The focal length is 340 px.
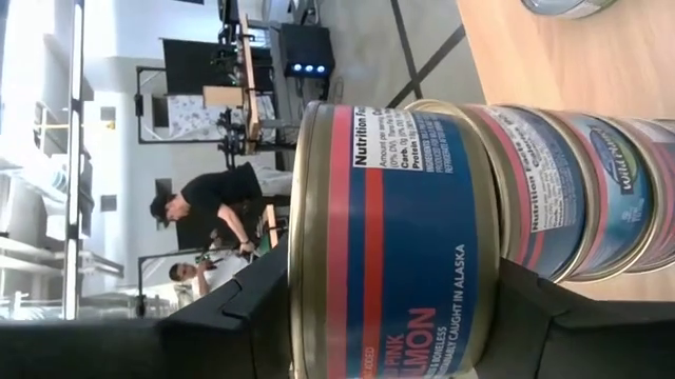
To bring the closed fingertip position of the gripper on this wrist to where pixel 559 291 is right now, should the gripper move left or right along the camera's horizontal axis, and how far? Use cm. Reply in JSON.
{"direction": "right", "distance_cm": 3.3}

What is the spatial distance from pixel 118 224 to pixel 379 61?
114.87 inches

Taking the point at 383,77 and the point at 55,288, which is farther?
the point at 55,288

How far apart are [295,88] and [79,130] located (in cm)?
215.9

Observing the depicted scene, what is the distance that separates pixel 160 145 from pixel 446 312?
13.049 feet

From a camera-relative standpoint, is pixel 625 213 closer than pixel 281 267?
No

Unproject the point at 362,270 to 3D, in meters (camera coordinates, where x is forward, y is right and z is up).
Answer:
(0.072, 0.005, -0.016)

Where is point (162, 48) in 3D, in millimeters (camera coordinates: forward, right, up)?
(3613, -1898, 1540)

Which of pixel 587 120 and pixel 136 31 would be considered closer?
pixel 587 120

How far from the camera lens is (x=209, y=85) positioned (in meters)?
3.595

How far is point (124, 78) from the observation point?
3.515 m

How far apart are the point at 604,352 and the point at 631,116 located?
276mm

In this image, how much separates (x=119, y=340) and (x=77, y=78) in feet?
14.161

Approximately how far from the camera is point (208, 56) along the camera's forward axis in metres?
3.664

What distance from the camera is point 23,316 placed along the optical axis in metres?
2.820

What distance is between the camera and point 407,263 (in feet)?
0.238

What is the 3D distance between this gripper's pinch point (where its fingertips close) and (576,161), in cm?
7.9

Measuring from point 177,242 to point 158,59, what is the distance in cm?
195.6

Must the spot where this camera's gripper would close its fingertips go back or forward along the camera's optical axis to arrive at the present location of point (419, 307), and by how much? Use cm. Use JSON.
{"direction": "back", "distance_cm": 3.6}

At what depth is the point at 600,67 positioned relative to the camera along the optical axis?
26.3cm

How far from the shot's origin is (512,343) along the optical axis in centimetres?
6.9

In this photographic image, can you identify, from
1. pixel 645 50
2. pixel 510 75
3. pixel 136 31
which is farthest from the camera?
pixel 136 31

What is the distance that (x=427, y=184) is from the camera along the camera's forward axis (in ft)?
0.254

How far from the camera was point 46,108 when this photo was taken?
3262mm

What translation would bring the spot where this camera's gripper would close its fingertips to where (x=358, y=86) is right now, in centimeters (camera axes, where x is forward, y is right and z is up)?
(289.4, 14.3, 95.4)

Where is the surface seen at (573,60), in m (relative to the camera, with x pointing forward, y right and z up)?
(0.282, 0.194, 0.111)

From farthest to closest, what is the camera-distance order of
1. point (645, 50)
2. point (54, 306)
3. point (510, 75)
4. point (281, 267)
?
point (54, 306)
point (510, 75)
point (645, 50)
point (281, 267)
